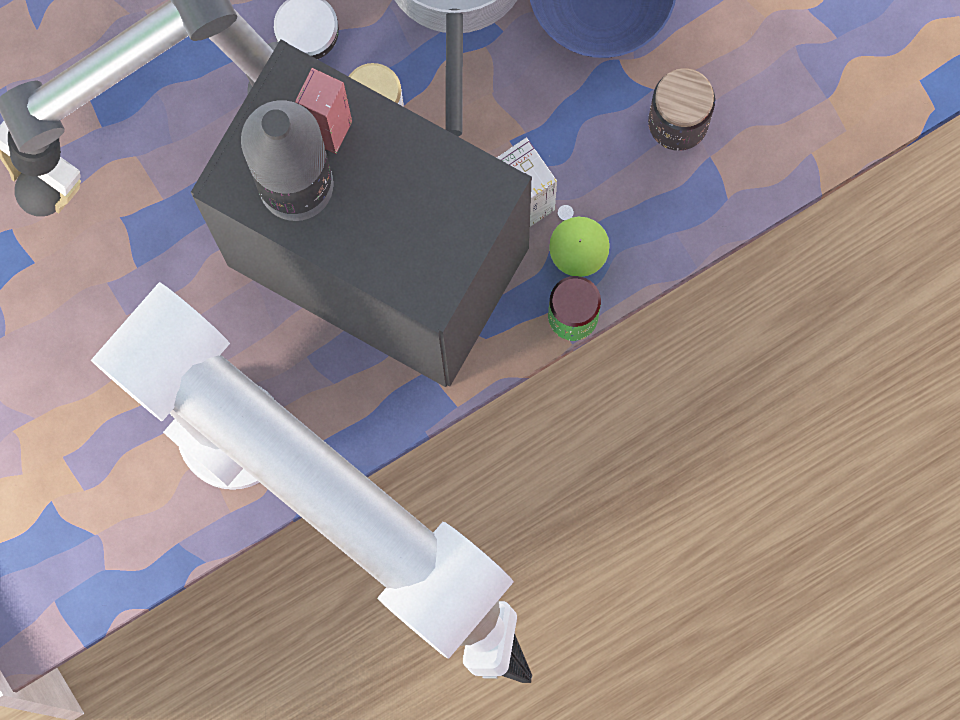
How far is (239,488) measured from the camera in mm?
3841

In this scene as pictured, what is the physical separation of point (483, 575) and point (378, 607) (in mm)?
1089

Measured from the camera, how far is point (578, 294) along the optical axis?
12.342 feet

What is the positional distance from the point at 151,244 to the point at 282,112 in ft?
2.607

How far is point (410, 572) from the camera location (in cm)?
337.2

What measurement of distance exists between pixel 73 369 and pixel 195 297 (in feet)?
0.610

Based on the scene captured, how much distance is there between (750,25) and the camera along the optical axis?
3.939 m

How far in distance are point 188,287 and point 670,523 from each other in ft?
3.104

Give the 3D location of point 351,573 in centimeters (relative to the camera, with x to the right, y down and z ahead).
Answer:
(-19.4, 32.3, 445.4)

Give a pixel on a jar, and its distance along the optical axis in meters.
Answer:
(681,109), 3.775 meters

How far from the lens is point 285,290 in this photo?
12.504ft

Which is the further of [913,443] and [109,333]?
[913,443]

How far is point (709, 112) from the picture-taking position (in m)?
3.786

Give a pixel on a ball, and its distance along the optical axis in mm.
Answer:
(36, 195), 3765 mm

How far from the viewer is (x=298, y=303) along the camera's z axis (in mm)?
3866

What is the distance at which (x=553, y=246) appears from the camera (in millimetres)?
3840

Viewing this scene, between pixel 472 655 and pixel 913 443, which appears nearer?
pixel 472 655

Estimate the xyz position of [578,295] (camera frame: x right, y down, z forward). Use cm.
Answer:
(12.6, -8.2, 376.2)

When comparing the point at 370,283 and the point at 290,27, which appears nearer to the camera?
the point at 370,283
